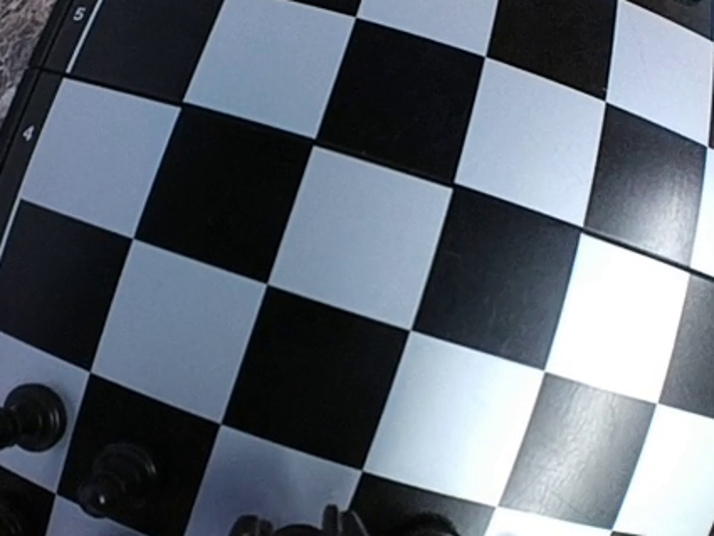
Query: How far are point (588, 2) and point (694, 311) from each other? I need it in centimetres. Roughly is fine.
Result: about 8 cm
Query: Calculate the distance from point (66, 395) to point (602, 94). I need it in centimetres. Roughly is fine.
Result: about 14 cm
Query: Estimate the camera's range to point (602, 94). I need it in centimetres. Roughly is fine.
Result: about 13 cm
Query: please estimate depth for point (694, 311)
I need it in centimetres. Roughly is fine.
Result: about 12 cm
